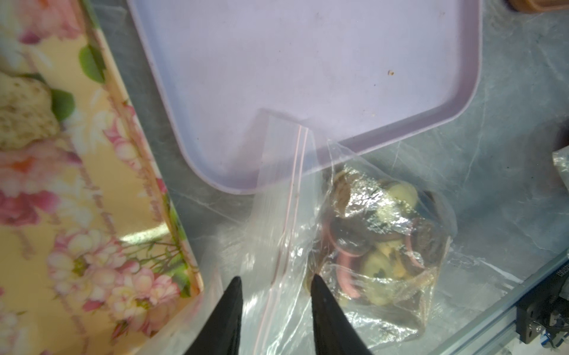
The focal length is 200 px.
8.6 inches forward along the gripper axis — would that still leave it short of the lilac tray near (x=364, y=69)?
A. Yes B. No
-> B.
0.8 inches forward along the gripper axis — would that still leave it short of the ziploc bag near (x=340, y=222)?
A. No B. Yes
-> B.
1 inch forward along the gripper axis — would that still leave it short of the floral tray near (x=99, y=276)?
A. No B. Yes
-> A.
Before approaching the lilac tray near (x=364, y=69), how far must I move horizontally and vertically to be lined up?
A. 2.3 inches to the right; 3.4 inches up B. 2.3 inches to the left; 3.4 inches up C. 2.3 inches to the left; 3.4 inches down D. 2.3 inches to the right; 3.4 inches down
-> A.
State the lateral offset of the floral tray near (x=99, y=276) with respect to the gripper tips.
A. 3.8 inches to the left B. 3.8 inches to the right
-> A.
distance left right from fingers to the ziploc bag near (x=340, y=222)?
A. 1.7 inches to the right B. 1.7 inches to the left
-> A.
